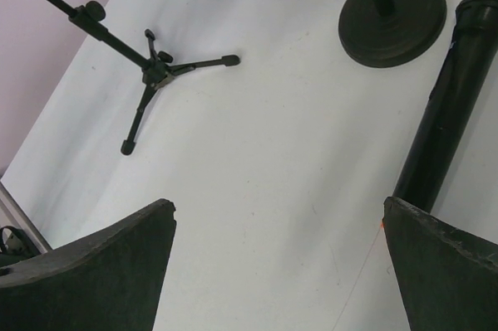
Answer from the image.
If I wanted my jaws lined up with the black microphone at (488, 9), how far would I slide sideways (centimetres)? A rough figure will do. 17 centimetres right.
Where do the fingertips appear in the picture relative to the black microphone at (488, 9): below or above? Below.
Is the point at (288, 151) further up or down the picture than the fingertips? Up.
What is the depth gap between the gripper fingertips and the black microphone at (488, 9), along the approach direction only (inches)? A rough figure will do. About 8 inches.
